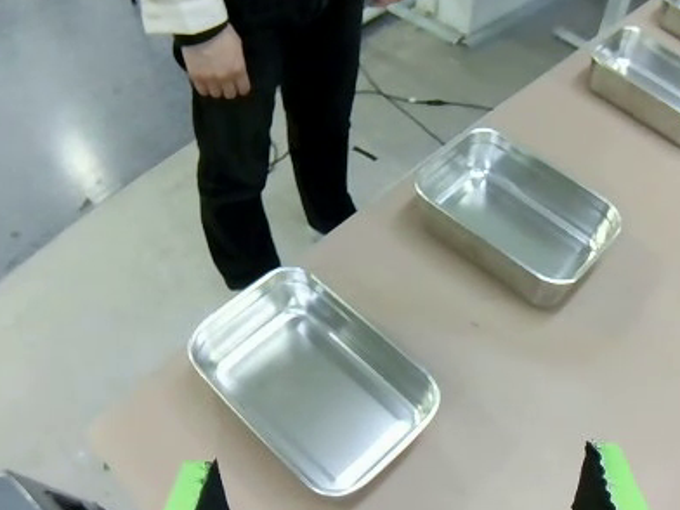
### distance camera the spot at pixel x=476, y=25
approx. 2268 mm

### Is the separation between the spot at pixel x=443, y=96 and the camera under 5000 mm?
yes

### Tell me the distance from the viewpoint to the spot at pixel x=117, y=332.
approx. 1610 mm

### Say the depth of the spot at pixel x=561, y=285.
approx. 522 mm

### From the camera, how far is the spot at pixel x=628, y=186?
approx. 662 mm

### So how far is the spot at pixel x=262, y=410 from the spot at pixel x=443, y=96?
approx. 1794 mm

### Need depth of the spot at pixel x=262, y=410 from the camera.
approx. 510 mm

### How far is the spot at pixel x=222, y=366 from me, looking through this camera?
approx. 521 mm

